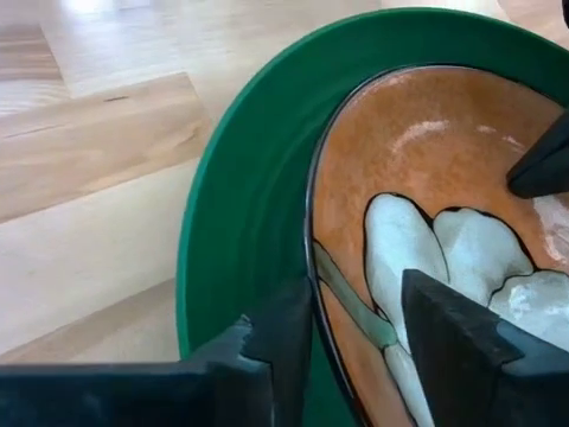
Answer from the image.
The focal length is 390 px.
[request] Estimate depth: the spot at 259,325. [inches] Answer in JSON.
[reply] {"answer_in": 2.8}
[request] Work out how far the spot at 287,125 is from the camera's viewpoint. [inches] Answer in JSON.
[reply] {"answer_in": 5.8}
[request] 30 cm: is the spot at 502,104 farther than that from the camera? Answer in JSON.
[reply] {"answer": false}
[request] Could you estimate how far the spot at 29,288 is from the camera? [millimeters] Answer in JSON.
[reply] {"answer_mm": 145}
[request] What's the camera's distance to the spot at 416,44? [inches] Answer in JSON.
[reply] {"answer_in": 6.4}
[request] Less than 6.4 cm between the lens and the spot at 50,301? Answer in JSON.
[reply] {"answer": false}
